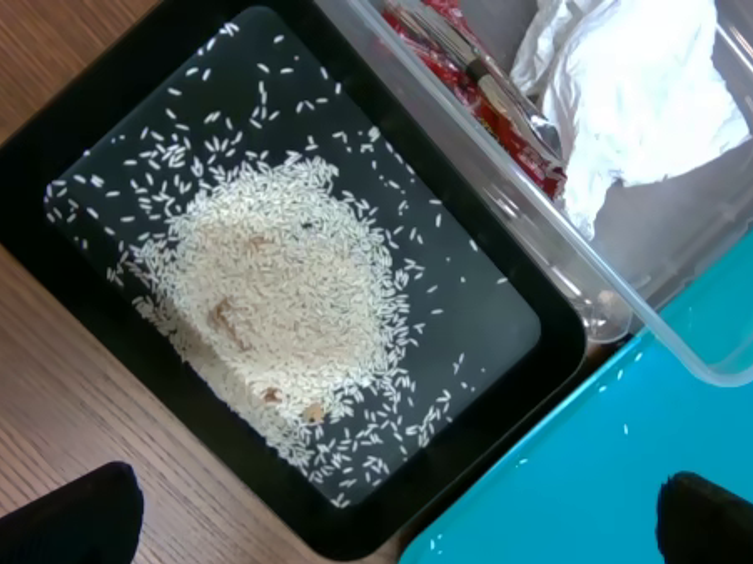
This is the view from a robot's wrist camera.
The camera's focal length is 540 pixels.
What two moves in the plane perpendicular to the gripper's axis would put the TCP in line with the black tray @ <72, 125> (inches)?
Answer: Left 6.6in, then up 1.3in.
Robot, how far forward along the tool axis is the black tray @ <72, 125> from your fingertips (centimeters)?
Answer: Around 21.2cm.
